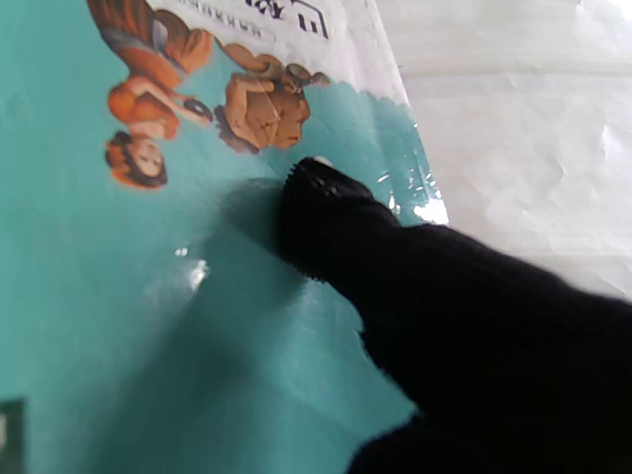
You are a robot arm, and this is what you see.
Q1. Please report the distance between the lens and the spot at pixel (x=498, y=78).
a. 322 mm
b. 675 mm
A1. b

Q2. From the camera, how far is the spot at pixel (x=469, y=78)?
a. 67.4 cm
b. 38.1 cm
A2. a

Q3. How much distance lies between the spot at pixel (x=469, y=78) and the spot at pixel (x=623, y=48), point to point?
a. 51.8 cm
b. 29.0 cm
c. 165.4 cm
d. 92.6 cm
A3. b

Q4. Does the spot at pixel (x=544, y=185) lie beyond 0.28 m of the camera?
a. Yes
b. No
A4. a

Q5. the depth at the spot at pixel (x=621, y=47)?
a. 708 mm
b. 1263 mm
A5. a

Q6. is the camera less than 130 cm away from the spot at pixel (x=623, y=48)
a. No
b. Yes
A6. b

